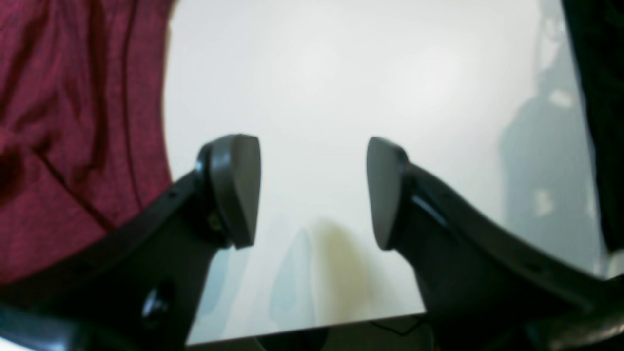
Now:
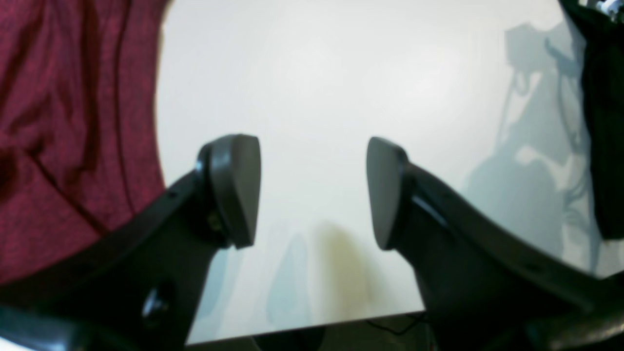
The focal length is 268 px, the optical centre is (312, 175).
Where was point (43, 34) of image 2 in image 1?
[49, 30]
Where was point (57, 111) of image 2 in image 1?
[64, 109]
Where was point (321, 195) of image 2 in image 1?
[329, 195]
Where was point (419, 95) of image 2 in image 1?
[426, 95]
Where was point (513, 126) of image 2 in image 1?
[519, 126]
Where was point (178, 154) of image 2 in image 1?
[185, 152]
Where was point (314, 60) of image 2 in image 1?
[322, 58]
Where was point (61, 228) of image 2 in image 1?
[68, 226]
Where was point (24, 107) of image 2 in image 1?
[31, 104]
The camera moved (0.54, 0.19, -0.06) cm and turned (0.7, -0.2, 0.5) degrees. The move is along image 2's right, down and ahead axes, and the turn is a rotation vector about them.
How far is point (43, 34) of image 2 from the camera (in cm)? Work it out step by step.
Match in image 1: (49, 30)
Lens distortion: too large to triangulate
Estimated depth ≈ 14.1 cm
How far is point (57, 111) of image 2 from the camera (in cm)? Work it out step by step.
Match in image 1: (64, 109)
Lens distortion: small
Corrected for the turn = (64, 109) rotated by (-0.7, 0.2, -0.5) degrees = (66, 115)
Parallax in x = 66 - 57 = 9 px, too small to triangulate
Estimated depth ≈ 14.0 cm
